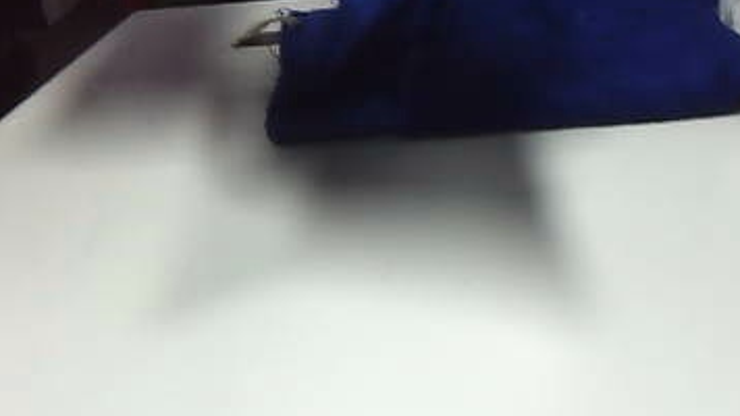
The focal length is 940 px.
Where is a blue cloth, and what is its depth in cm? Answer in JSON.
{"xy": [462, 48], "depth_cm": 38.7}
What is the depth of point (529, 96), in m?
0.350
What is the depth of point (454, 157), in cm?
34.1
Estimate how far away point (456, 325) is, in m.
0.252
